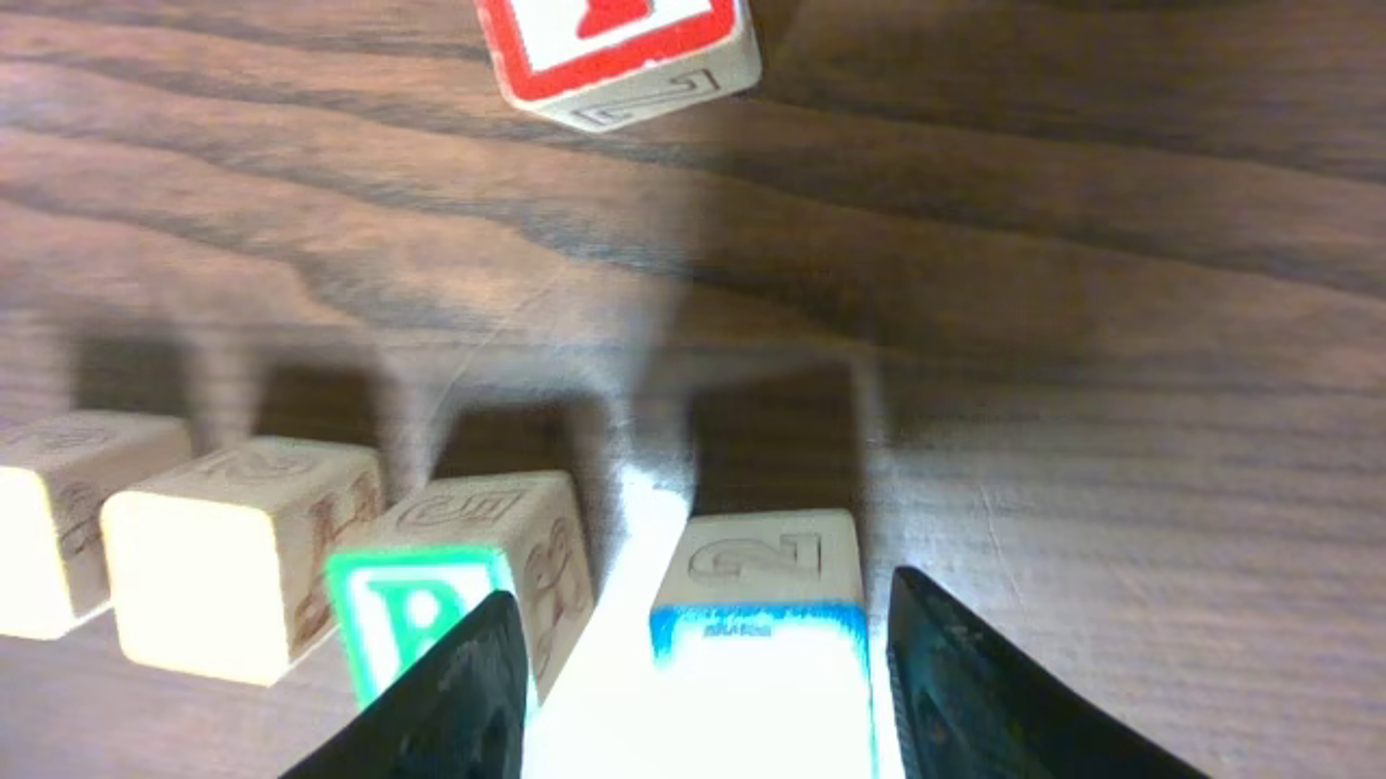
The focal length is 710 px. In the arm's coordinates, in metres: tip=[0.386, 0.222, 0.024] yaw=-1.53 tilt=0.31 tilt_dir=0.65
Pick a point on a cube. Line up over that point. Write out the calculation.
Cube: at (83, 453)
Going straight down, the gripper lands at: (684, 643)
Offset right in the picture ≈ -0.109 m
Offset up in the picture ≈ 0.017 m
Picture right, in the arm's axes = (cos(yaw), sin(yaw)) = (cos(-1.53), sin(-1.53)) = (0.041, -0.999)
Picture up, in the arm's axes = (-sin(yaw), cos(yaw)) = (0.999, 0.041)
Move = offset right × picture right + offset up × picture up = -0.109 × (0.041, -0.999) + 0.017 × (0.999, 0.041) = (0.013, 0.110) m
Target = tip + move = (0.386, 0.222) + (0.013, 0.110) = (0.399, 0.332) m
Distance to move = √(0.013² + 0.110²) = 0.111 m
Lined up already (within 0.02 m)? 0.111 ≥ 0.02, so no
